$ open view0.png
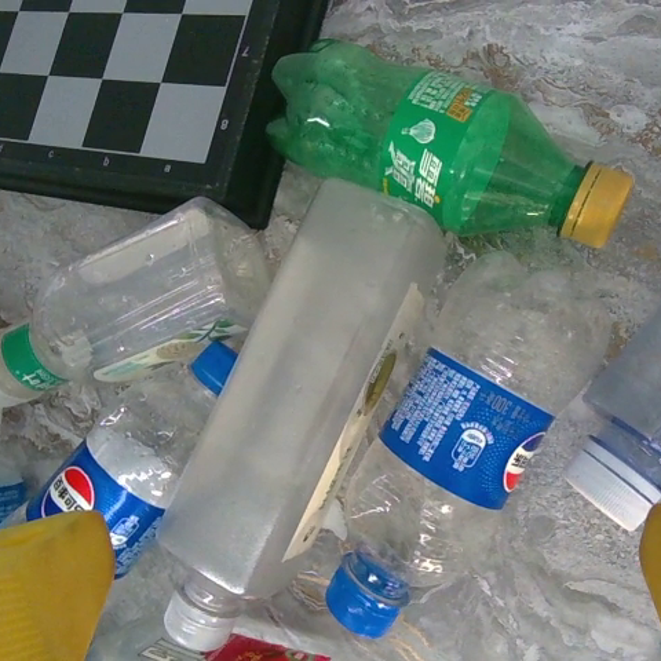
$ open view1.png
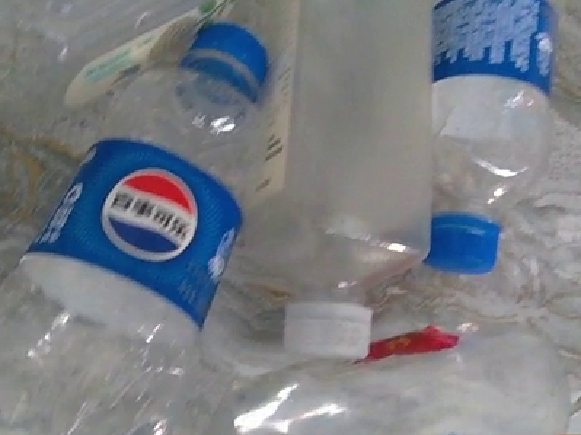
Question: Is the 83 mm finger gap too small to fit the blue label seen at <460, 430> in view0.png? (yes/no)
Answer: no

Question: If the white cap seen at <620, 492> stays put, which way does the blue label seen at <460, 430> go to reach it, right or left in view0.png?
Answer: right

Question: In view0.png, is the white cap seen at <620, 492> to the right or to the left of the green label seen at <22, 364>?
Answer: right

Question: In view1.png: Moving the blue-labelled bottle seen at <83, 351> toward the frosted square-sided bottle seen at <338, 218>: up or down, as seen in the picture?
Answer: up

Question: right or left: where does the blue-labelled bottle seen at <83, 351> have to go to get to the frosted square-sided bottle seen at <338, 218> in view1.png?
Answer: right

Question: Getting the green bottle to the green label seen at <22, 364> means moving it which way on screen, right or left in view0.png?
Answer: left

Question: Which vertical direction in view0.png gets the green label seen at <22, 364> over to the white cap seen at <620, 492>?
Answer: down

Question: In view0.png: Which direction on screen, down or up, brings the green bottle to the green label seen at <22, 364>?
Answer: down

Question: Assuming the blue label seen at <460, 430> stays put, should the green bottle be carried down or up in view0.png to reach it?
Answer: down

